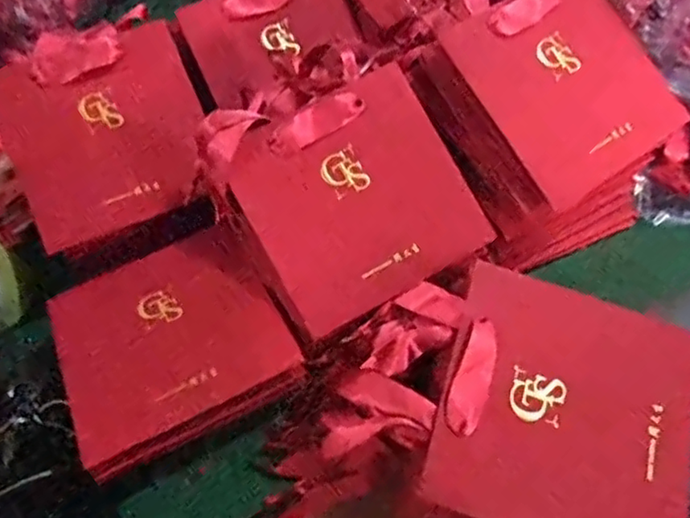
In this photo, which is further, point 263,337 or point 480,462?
point 263,337

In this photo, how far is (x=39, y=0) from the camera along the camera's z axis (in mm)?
538

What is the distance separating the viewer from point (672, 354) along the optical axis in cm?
36.4

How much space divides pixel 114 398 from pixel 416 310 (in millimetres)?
195

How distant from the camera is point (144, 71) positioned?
471mm

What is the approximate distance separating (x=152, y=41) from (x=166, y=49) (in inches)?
0.43

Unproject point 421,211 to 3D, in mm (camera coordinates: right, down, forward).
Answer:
(51, -32, 417)

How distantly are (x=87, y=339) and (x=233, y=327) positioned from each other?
0.10 m

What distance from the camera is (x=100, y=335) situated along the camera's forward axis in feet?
1.38

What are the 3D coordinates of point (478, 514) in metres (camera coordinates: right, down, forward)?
(0.069, 0.132, 0.327)

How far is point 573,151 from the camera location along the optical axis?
46.3cm

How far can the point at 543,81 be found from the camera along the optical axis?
43.2 centimetres

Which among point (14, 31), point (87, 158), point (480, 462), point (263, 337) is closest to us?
point (480, 462)

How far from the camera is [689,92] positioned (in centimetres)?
44.9

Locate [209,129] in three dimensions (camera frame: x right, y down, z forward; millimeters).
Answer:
(-89, -85, 413)

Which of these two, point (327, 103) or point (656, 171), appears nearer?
point (327, 103)

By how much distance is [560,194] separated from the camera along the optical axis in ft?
1.56

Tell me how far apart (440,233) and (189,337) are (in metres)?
0.18

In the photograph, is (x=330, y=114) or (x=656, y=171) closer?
(x=330, y=114)

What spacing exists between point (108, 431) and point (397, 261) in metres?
0.21

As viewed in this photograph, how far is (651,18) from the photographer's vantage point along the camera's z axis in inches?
18.26

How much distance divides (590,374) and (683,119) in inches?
8.61

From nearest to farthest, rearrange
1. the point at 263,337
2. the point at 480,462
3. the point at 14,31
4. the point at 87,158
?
the point at 480,462, the point at 263,337, the point at 87,158, the point at 14,31
